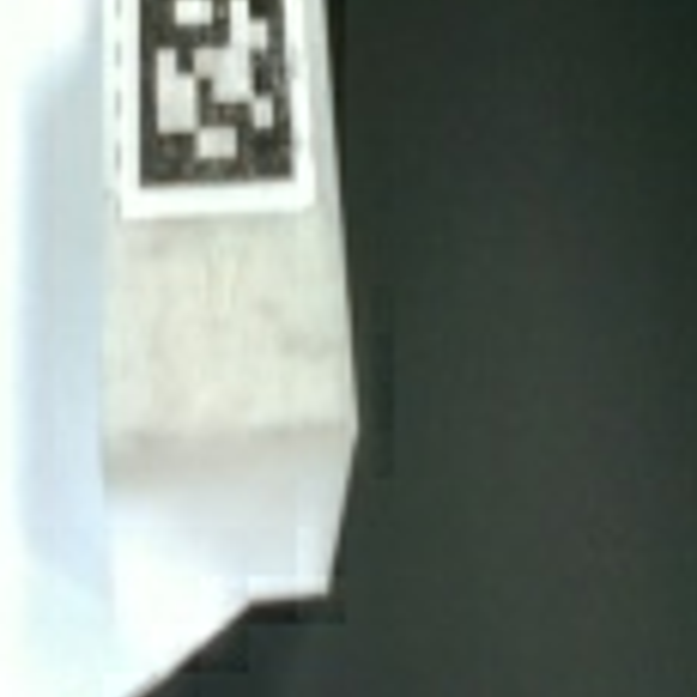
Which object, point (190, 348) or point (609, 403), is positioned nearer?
point (190, 348)

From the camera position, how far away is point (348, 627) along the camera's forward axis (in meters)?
0.139

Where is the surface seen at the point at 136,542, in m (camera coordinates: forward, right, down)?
(0.121, -0.027, 0.014)

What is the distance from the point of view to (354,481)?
0.477 ft

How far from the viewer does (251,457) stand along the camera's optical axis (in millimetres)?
114

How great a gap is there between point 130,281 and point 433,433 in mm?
53

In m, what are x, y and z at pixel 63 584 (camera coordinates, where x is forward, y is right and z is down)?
(0.135, -0.041, 0.019)

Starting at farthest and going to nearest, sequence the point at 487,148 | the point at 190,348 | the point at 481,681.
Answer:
the point at 487,148
the point at 481,681
the point at 190,348

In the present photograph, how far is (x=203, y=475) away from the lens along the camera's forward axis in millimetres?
115

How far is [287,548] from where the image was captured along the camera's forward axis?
129mm

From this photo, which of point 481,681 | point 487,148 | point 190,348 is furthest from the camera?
point 487,148

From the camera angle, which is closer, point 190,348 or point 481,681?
point 190,348

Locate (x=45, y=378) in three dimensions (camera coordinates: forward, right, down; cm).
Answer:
(14.3, -4.6, 0.3)

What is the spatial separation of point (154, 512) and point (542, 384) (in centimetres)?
6.6

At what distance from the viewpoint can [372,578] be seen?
0.464ft

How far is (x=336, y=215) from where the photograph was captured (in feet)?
0.403

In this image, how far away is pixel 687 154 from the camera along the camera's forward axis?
171 mm

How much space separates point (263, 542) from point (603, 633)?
0.170ft

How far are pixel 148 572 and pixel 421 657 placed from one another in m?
0.040

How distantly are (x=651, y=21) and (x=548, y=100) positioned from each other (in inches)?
0.91

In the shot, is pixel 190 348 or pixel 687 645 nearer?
pixel 190 348

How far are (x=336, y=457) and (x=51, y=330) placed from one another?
54mm

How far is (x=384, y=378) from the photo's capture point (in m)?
0.151
